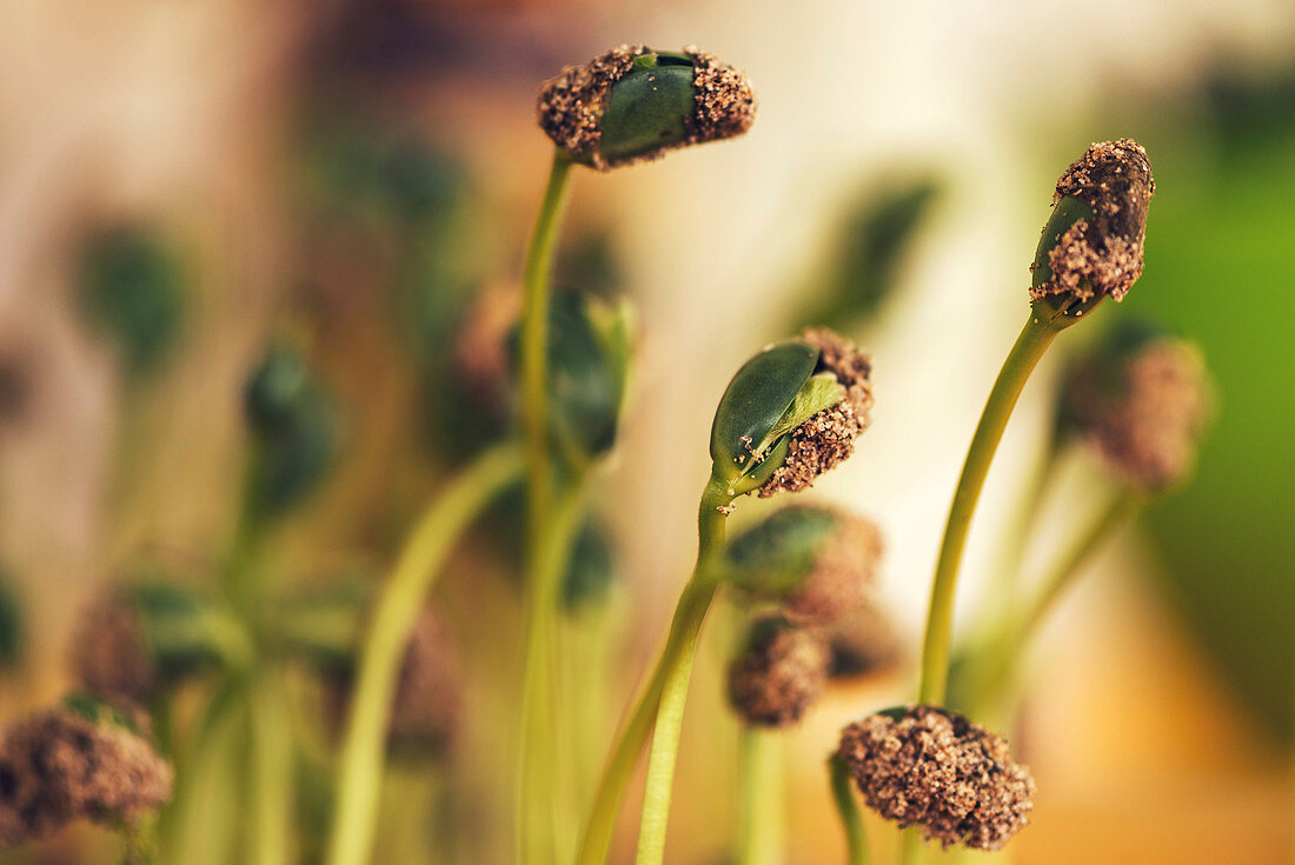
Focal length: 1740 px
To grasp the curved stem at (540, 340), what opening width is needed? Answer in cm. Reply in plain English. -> Roughly 0.2 cm.
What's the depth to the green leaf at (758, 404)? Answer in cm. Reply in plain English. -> It's about 10.3 cm away.
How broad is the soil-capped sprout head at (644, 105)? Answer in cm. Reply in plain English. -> Somewhere near 0.7 cm.
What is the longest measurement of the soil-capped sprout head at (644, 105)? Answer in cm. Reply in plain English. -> That's around 1.3 cm.
